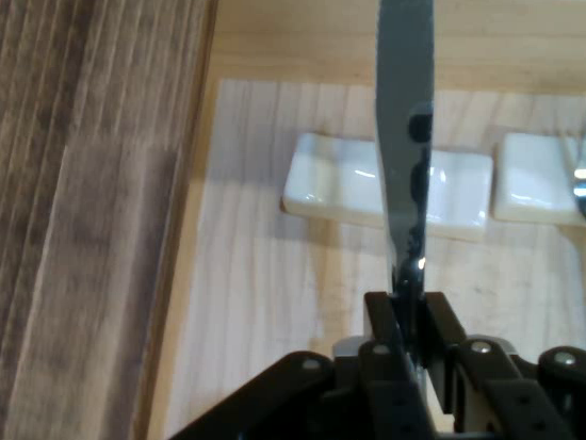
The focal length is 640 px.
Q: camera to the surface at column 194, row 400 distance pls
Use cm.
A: Looks like 34.1 cm.
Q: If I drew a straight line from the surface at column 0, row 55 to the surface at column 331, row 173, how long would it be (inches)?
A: Around 6.5 in, point to point.
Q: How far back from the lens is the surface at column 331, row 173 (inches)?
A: Maybe 13.5 in.
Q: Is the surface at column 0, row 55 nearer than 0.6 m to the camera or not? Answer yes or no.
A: Yes.
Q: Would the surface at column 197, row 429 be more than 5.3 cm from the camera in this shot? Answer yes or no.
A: Yes.
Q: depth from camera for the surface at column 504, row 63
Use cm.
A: I'd estimate 33.0 cm.
